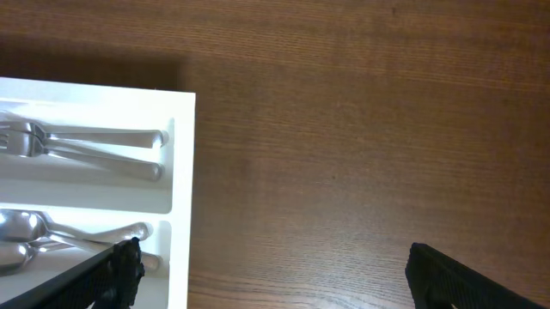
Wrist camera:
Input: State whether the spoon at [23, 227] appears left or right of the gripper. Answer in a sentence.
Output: To grasp the spoon at [23, 227], the jaws have to slide left.
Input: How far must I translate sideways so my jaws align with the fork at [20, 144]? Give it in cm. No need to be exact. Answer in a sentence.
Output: To line the gripper up with the fork at [20, 144], it needs to move 28 cm left.
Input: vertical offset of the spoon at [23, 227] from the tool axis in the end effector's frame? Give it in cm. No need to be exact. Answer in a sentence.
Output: The TCP, moving up or down in the gripper's frame to center on the spoon at [23, 227], needs to go 13 cm down.
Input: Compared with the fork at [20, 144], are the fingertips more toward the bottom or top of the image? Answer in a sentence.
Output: The fingertips are nearer the bottom of the image than the fork at [20, 144].
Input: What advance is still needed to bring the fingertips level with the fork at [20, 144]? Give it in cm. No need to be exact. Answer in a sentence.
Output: Measured along the approach axis, the fingertips are short of the fork at [20, 144] by 20 cm.
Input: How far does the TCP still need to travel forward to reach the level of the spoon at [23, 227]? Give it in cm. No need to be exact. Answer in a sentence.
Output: Moving straight along its axis, the tool tip reaches the level of the spoon at [23, 227] after 17 cm.
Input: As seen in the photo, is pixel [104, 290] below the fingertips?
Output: Yes.
